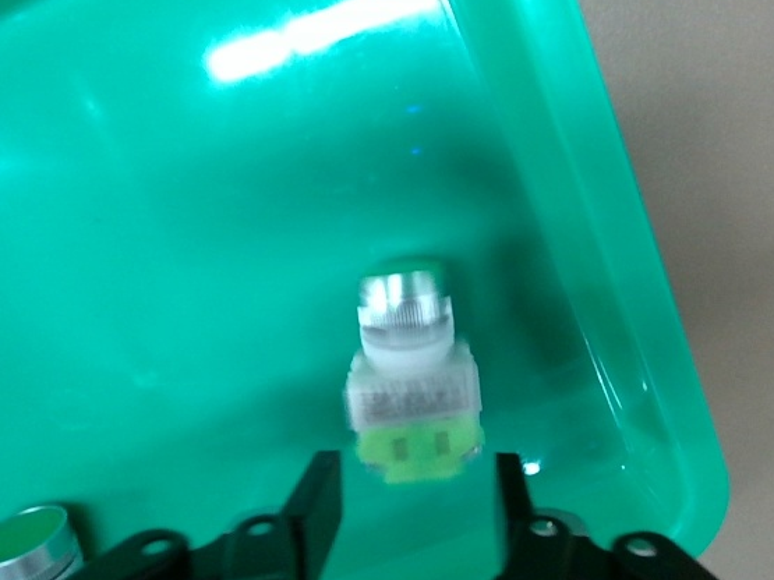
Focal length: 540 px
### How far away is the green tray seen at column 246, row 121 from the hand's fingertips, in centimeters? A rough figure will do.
The green tray seen at column 246, row 121 is 12 cm away.

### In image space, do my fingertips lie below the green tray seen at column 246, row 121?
Yes.

